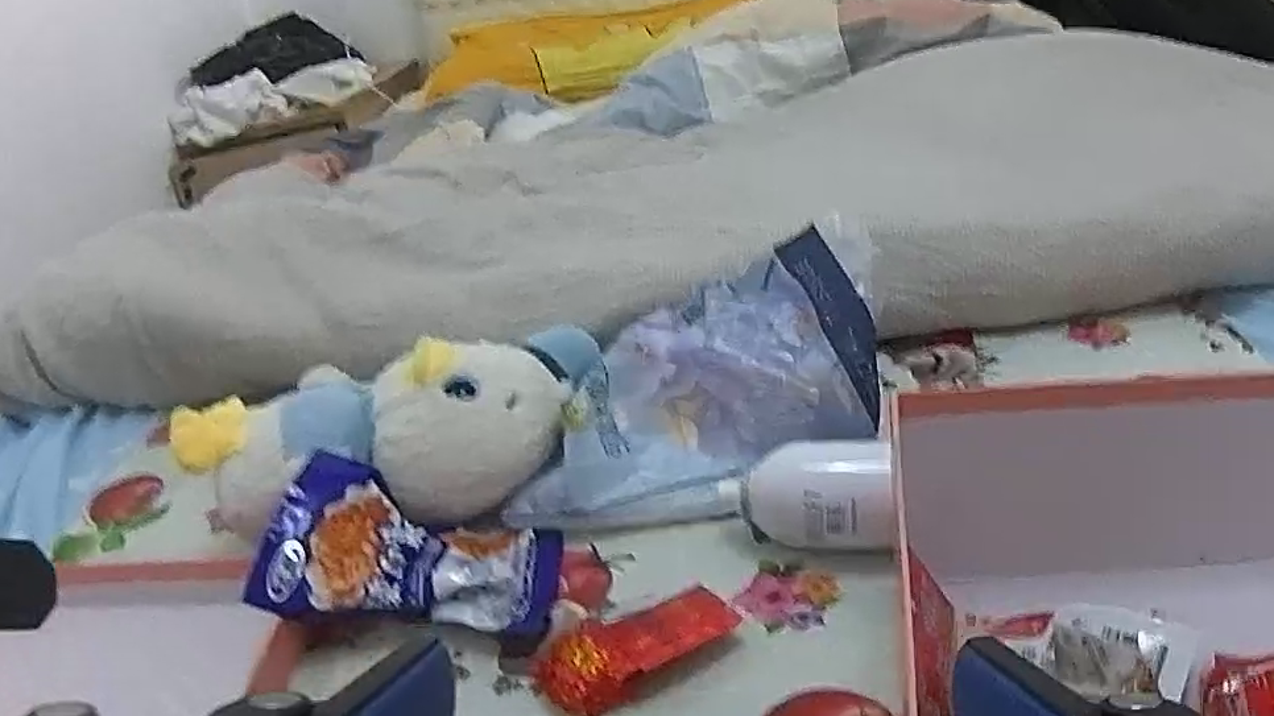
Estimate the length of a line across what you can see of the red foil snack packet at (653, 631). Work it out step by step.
Real span ≈ 10.5 cm
Edge pixels: (542, 695), (719, 595)
Span in pixels = √((719 - 542)² + (695 - 595)²) = 203 px
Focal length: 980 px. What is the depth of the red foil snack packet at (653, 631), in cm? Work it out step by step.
Depth = focal length × real span / span in pixels = 980 × 10.5 / 203 = 50.7 cm
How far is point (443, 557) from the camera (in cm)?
53.9
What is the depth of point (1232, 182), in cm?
73.5
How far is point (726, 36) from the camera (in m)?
1.132
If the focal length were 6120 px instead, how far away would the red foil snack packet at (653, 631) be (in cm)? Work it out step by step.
Depth = focal length × real span / span in pixels = 6120 × 10.5 / 203 = 316.6 cm
